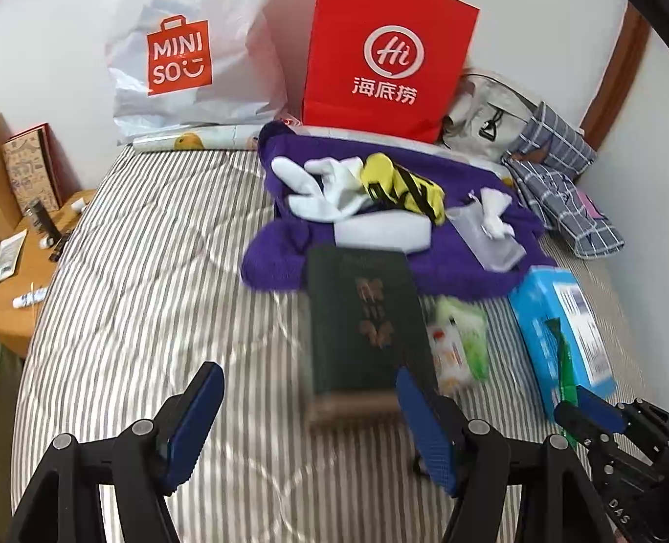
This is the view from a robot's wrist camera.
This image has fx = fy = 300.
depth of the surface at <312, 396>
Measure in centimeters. Roughly 15.6 centimeters.
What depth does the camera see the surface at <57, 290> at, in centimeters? I'd estimate 20.5 centimeters.
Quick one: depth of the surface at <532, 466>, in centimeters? That's 5.7 centimeters.
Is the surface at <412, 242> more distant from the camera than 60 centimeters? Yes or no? no
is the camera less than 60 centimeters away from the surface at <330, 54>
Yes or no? yes
